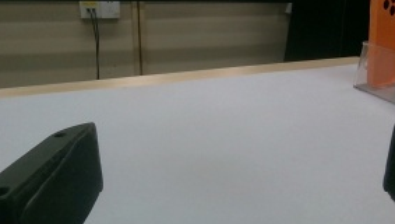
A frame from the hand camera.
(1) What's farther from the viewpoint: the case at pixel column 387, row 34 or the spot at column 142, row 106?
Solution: It would be the case at pixel column 387, row 34.
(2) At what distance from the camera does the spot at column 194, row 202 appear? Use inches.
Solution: Roughly 9 in.
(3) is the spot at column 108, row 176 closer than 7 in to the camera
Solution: no
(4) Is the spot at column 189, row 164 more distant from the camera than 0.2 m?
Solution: yes
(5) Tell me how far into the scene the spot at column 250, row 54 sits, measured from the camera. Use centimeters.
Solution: About 187 cm from the camera.
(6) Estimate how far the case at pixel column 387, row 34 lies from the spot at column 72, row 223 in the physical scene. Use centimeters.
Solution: It comes to 53 cm.
